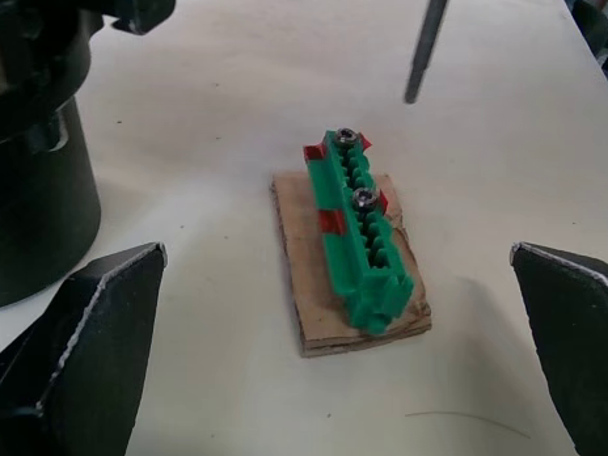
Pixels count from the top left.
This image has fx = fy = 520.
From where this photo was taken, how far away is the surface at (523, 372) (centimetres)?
Estimated at 10.1 centimetres.
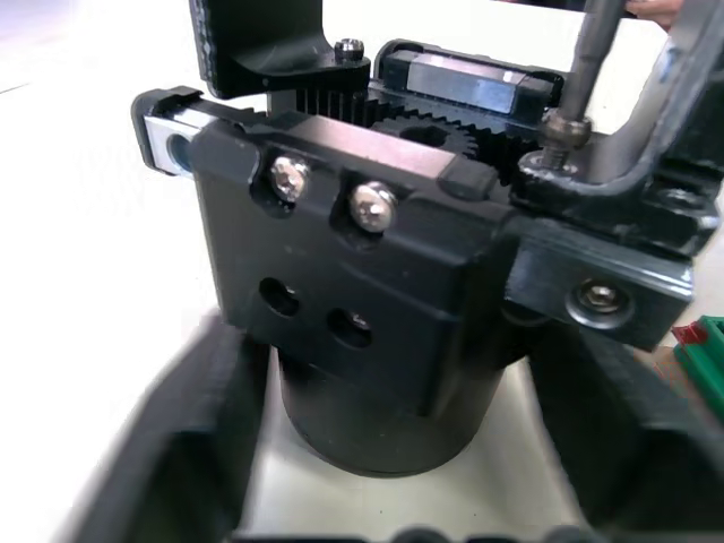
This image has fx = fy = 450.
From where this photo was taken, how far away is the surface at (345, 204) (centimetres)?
Estimated at 5.0 centimetres.
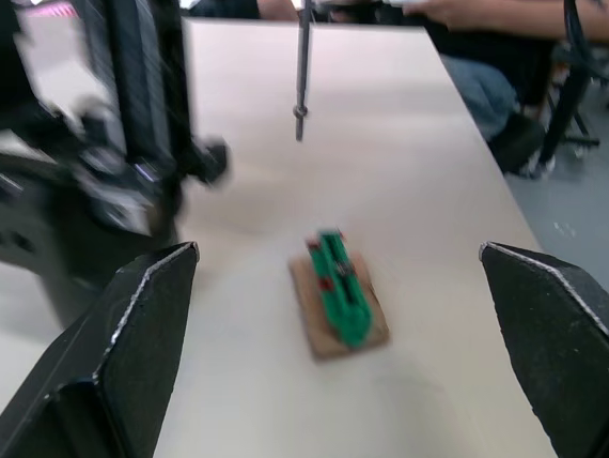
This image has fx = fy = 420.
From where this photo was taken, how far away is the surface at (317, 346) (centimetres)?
Estimated at 14.2 centimetres.
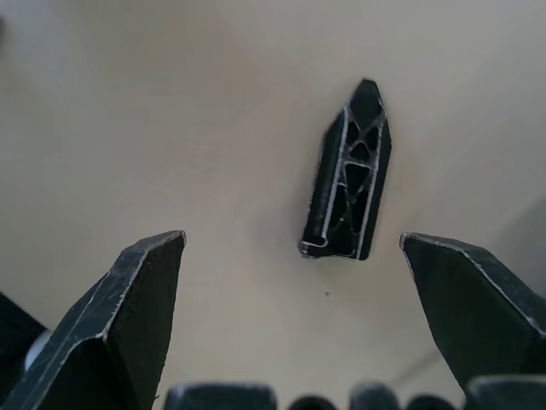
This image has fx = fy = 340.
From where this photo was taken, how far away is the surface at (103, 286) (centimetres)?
Estimated at 6.6 centimetres.
